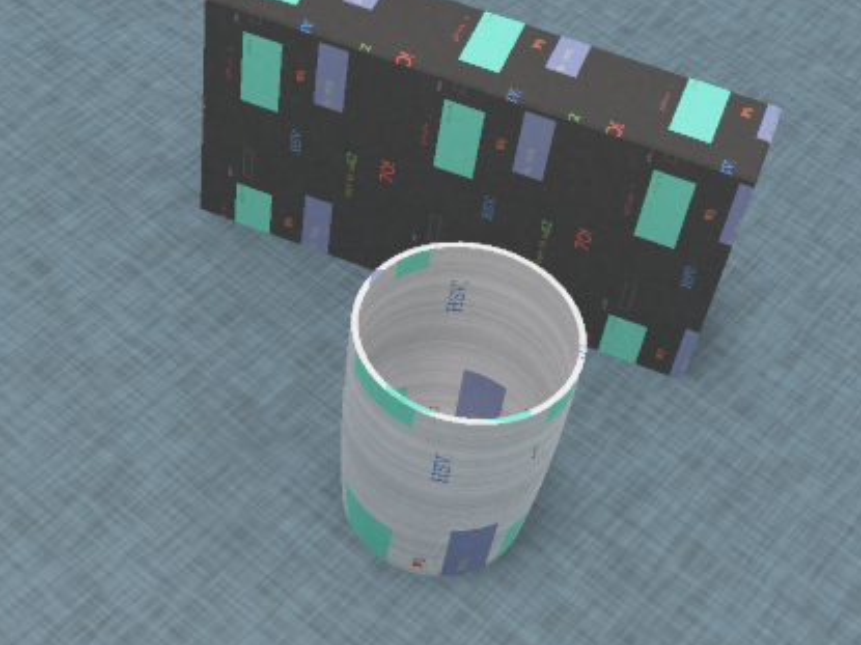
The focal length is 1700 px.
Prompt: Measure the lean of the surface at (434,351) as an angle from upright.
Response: 3 degrees

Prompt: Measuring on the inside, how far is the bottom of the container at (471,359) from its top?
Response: 7 centimeters

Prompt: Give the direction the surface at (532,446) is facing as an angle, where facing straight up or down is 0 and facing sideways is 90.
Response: 89 degrees

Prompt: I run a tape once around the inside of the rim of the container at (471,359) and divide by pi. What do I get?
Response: 5 centimeters

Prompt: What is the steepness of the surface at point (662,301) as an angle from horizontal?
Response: 90 degrees

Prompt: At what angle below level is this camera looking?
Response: 49 degrees

